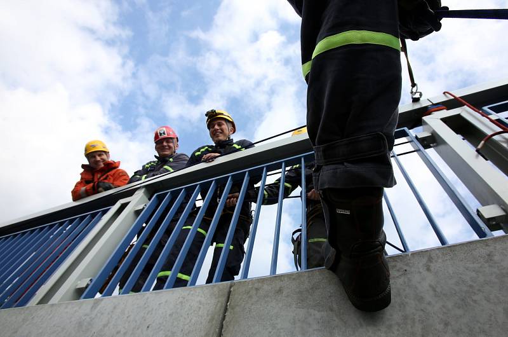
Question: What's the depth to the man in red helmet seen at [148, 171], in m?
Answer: Approx. 2.868 m.

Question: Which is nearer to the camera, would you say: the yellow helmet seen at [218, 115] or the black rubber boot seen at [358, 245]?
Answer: The black rubber boot.

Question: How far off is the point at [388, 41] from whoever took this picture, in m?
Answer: Approx. 0.840 m.

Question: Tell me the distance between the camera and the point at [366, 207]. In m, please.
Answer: Approx. 0.843 m.

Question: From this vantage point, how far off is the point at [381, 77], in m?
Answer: Approx. 0.827 m.

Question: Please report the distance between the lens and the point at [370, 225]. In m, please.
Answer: Approx. 0.852 m.

